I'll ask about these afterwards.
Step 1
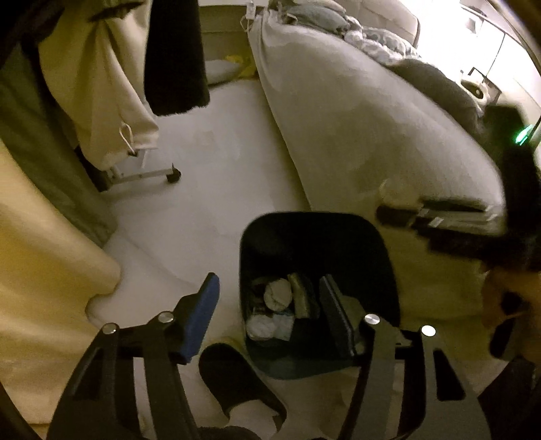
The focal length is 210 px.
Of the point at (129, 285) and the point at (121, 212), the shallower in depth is the point at (129, 285).
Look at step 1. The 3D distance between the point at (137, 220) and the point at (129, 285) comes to eight inches.
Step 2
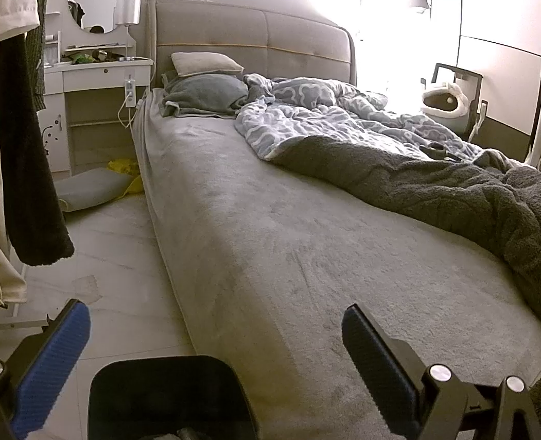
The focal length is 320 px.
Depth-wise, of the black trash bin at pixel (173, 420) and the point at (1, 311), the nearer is the black trash bin at pixel (173, 420).
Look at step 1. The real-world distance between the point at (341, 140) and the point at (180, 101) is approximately fourteen inches.
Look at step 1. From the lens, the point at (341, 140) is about fifteen inches away.
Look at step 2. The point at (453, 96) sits seventy-two inches from the camera.
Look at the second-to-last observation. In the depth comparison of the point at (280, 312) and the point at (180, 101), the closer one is the point at (180, 101).
